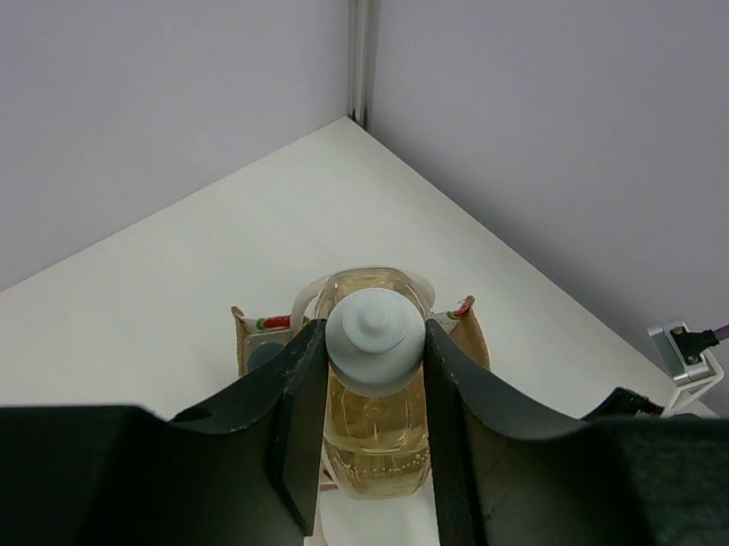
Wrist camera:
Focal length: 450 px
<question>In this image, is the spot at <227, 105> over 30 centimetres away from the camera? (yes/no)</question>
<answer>Yes</answer>
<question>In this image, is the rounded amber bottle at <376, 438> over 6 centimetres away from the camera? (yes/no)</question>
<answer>Yes</answer>
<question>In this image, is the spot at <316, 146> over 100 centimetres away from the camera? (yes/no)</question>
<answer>No</answer>
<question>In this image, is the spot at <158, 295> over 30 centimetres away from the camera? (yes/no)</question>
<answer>Yes</answer>
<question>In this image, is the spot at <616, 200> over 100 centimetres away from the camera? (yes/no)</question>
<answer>No</answer>
